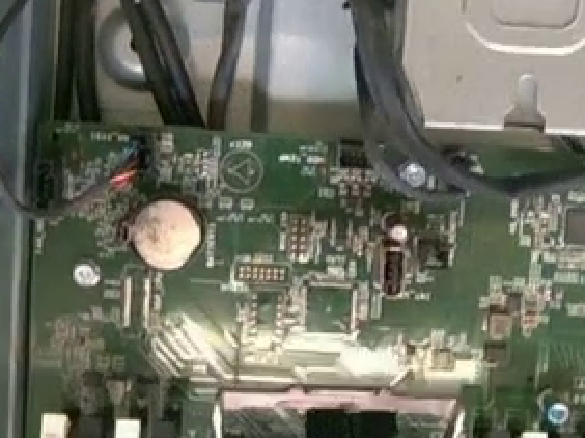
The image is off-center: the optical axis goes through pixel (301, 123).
Prompt: x, y, z in cm of the coin battery relative to the camera (x right, y down, z forward)?
Response: [-4.0, 3.0, 23.7]

